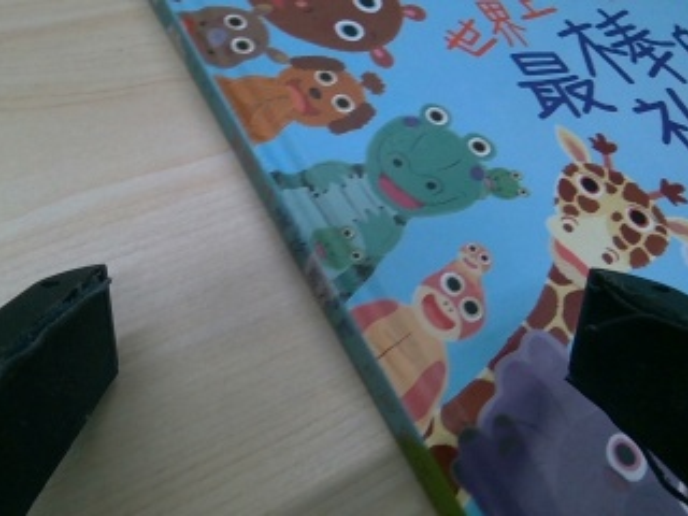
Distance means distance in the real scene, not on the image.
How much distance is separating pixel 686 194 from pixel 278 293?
0.13m

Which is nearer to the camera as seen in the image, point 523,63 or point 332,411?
point 332,411

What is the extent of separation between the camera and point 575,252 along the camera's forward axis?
12.8 cm

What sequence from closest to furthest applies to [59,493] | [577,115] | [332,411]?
[59,493] → [332,411] → [577,115]

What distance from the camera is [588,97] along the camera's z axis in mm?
160

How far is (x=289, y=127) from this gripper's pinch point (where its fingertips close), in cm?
4.6

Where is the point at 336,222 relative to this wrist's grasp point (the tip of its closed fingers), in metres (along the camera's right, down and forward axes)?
(-0.001, -0.016, 0.001)

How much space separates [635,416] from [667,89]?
140mm

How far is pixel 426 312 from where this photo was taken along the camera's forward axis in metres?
0.11

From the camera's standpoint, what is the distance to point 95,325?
7.1 centimetres

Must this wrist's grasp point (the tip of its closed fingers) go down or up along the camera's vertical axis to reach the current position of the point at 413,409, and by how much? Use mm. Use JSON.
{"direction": "down", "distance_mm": 24}

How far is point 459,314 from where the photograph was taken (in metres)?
0.11

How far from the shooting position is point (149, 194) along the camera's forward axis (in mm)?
112

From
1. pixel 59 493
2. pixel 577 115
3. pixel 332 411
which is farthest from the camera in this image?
pixel 577 115

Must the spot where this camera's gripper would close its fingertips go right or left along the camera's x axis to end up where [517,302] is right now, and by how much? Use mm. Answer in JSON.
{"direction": "right", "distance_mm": 43}

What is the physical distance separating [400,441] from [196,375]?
46mm

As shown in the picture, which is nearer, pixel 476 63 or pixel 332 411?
pixel 332 411

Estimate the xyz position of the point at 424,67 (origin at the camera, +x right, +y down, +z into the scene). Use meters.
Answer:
(0.025, -0.059, 0.148)

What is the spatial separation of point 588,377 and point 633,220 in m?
0.07

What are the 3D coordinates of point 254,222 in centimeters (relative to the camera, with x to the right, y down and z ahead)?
(-2.3, -0.9, 11.8)

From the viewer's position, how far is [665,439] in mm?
74

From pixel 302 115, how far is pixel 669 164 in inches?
4.54

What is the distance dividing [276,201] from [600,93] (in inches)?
4.69

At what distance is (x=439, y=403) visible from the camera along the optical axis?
0.331ft

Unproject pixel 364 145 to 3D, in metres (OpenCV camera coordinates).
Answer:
(0.005, -0.031, 0.128)

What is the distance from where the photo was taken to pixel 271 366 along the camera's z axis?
10.3 cm

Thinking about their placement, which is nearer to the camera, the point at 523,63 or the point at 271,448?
the point at 271,448
